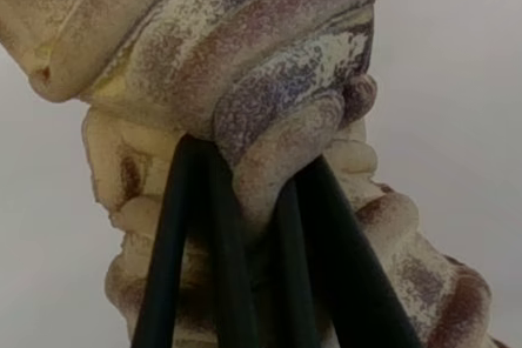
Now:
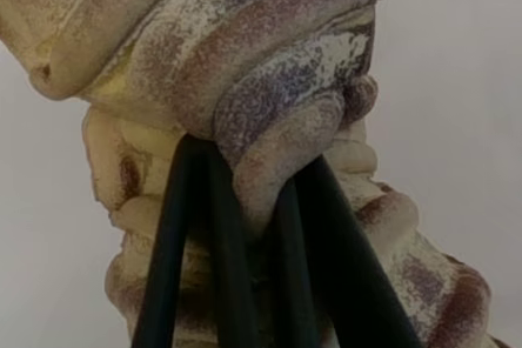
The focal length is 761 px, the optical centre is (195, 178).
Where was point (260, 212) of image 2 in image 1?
on the gripper
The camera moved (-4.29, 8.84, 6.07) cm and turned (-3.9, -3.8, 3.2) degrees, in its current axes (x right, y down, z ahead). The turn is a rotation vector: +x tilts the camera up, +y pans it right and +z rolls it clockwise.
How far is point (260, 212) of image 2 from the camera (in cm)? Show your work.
Match in image 1: it moves with the camera, so can't triangulate
Estimated depth: about 10.5 cm
